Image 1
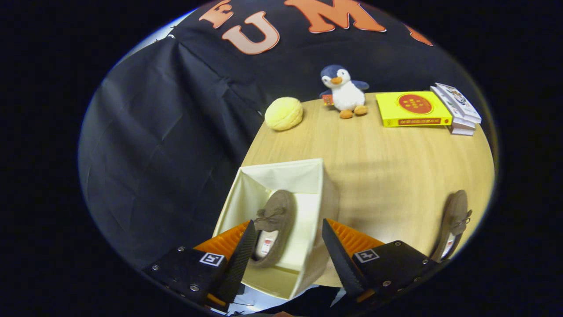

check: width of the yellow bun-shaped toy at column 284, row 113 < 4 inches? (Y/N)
N.
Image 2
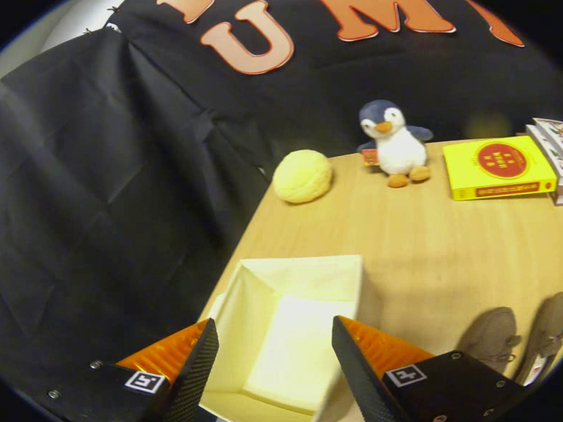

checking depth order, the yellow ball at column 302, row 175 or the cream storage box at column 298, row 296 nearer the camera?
cream storage box
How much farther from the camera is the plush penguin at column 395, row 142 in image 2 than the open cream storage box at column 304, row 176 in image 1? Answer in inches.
7.3
